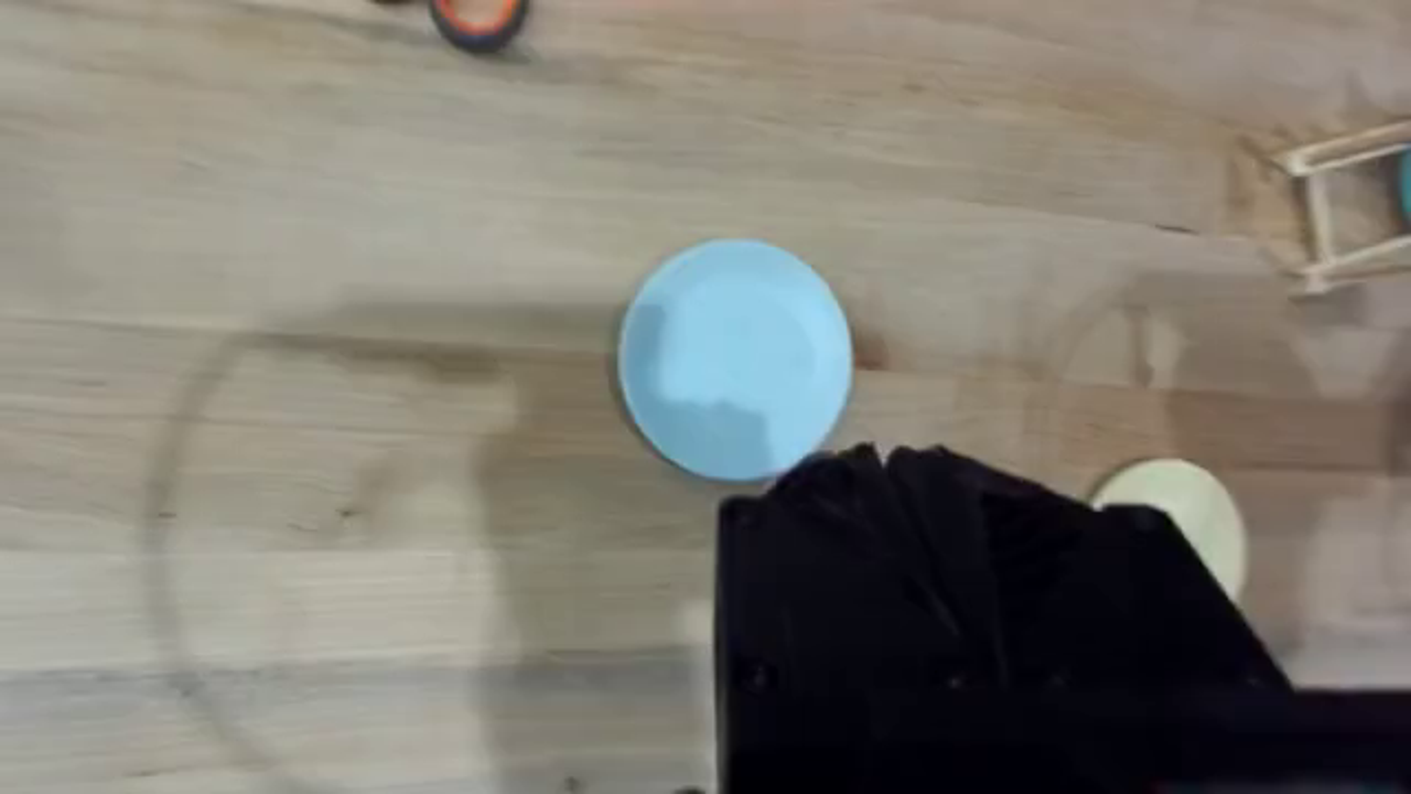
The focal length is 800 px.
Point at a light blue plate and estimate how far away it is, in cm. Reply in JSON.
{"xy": [737, 342], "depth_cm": 38.2}
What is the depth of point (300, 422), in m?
0.337
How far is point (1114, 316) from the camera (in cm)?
44.3
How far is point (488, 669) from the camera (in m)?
0.358
